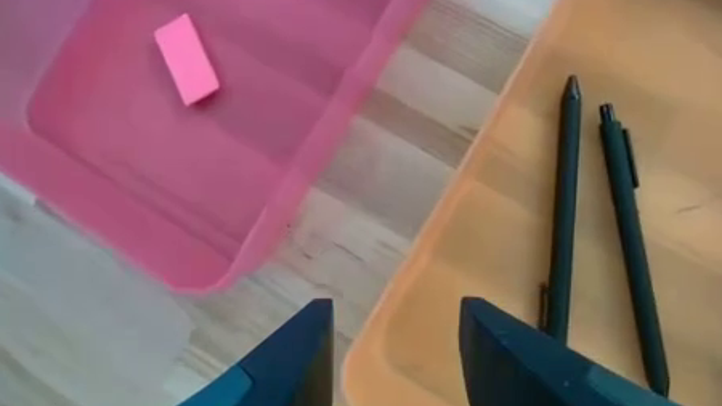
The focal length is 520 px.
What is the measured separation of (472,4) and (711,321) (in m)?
0.199

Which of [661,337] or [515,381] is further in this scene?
[661,337]

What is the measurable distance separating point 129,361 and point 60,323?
0.152ft

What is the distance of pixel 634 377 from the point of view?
25.2cm

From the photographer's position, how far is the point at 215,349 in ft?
0.897

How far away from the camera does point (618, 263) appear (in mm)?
259

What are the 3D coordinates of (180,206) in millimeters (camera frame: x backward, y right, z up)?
(-285, -99, -2)

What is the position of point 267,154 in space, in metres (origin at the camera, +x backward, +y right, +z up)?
(-0.284, -0.051, 0.026)

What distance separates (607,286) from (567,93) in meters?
0.098

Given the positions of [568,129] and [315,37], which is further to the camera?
[315,37]

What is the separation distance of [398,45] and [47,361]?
0.260m

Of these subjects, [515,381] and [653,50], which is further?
[653,50]

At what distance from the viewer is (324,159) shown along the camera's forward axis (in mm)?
280

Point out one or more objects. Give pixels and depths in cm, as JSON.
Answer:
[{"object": "orange bin", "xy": [665, 101], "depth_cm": 26.5}, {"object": "pink eraser", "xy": [185, 60], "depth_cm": 28.6}, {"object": "pink bin", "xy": [233, 151], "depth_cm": 28.6}]

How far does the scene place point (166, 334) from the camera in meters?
0.277

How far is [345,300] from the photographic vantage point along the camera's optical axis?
0.270m

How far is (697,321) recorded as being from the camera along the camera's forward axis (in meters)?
0.252

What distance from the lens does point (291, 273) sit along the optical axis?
0.275 meters
